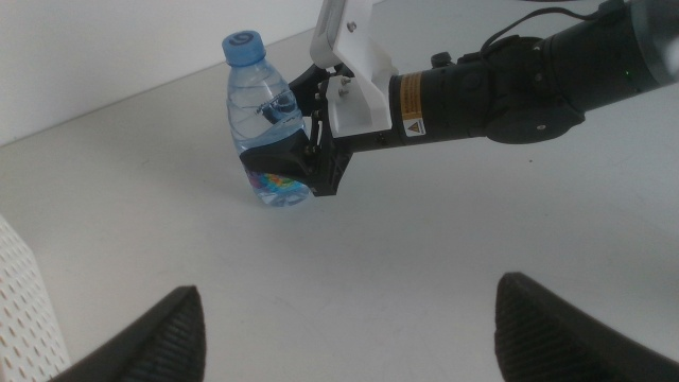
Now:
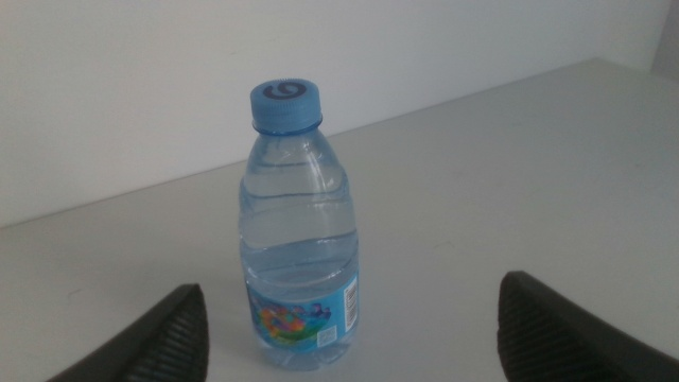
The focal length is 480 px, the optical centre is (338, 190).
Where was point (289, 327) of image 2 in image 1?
[271, 180]
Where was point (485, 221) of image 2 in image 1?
hidden
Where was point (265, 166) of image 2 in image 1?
[239, 87]
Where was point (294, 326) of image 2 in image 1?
[275, 179]
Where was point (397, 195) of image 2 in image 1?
hidden
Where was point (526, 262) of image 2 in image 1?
hidden
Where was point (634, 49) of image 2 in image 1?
out of view
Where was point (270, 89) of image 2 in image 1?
[232, 40]
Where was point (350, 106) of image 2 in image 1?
out of view
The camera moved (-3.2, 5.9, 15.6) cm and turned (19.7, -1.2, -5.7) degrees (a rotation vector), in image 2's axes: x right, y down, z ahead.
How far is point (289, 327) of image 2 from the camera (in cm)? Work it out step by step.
In image 1: (271, 180)
Lens distortion: small
Without the rotation = (271, 180) rotated by (-19.7, 1.2, 5.7) degrees = (271, 344)
Shift in x = 271 - 289 = -18 px
Pixels from centre = 271 - 338 = -67 px
Depth = (focal length · move right - pixels from centre · move ahead) / shift = (480 · (-3.2) - (-67) · 15.6) / (-18) = (-1536 - (-1045.2)) / (-18) = -490.8 / (-18) = 27.3 cm
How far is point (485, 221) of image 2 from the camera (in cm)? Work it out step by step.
In image 1: hidden, so can't triangulate
Depth by eye ≈ 41.0 cm
